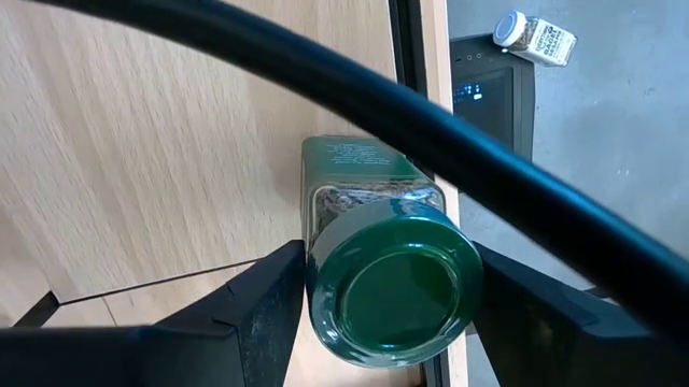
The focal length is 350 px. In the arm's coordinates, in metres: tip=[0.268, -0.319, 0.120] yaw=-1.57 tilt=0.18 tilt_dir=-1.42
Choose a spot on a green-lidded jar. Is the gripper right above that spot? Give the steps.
Green-lidded jar: pixel (390, 282)
Going straight down, the gripper lands at: (382, 254)
Error right in the picture ≈ -0.005 m, after correcting for the viewing angle (in raw pixels, the point is right of the landing spot)
Error up in the picture ≈ 0.006 m, after correcting for the viewing angle (in raw pixels, the point is below the landing spot)
Picture right, in the arm's axes = (cos(yaw), sin(yaw)) = (cos(-1.57), sin(-1.57)) = (0.001, -1.000)
Picture up, in the arm's axes = (-sin(yaw), cos(yaw)) = (1.000, 0.001)
Move = error right · picture right + error up · picture up = -0.005 · (0.001, -1.000) + 0.006 · (1.000, 0.001) = (0.006, 0.005) m
New position = tip + move = (0.268, -0.319) + (0.006, 0.005) = (0.274, -0.314) m
Length of the move = √(0.006² + 0.005²) = 0.008 m
Lined up (within 0.02 m)? 0.008 < 0.02, so yes
